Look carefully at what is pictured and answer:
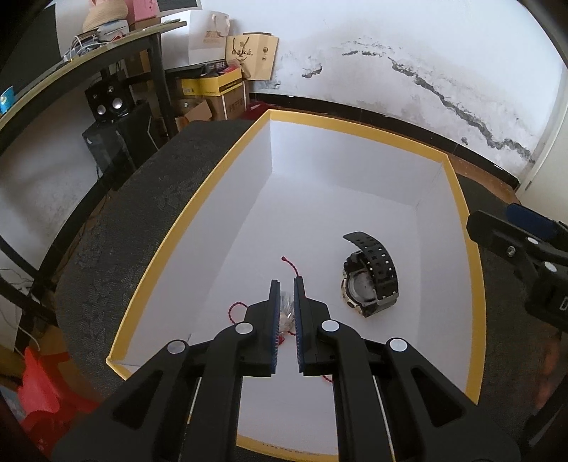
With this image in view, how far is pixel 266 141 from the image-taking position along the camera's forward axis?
0.272 meters

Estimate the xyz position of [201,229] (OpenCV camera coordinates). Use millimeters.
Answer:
(-71, -1, 178)

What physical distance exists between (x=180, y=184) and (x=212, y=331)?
9.47 inches

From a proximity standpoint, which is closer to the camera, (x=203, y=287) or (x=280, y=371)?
(x=280, y=371)

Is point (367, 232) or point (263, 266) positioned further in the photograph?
point (367, 232)

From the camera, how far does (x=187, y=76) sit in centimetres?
80.2

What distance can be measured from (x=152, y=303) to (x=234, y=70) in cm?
127.7

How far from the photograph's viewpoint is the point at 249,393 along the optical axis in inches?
6.32

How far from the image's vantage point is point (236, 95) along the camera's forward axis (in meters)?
1.140

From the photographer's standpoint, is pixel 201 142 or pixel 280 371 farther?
pixel 201 142

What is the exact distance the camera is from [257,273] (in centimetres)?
23.5

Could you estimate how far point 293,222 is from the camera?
0.904 feet

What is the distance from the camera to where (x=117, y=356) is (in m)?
0.092

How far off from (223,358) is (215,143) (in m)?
0.414

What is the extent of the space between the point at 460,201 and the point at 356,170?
14.7cm

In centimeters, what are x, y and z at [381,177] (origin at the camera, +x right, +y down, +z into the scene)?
(13.4, -7.4, 27.4)

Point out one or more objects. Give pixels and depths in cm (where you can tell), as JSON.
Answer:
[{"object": "box", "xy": [358, 128], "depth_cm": 23.2}, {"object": "red cord", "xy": [289, 262]}]

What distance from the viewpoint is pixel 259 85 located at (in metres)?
1.369
